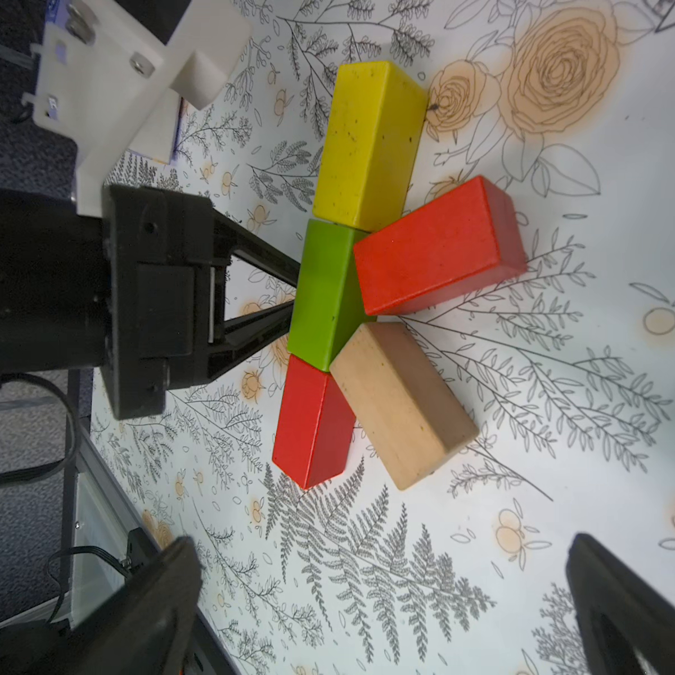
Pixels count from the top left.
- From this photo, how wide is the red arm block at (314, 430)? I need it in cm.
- It's about 3.8 centimeters across.
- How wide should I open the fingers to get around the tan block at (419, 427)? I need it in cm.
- 3.8 centimeters or so.
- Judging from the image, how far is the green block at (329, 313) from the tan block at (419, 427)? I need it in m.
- They're about 0.062 meters apart.
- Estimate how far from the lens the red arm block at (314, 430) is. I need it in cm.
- Roughly 17.9 centimeters from the viewpoint.
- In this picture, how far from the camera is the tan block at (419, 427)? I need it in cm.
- I'd say 14.3 centimeters.
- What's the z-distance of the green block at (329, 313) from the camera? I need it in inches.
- I'd estimate 6.7 inches.
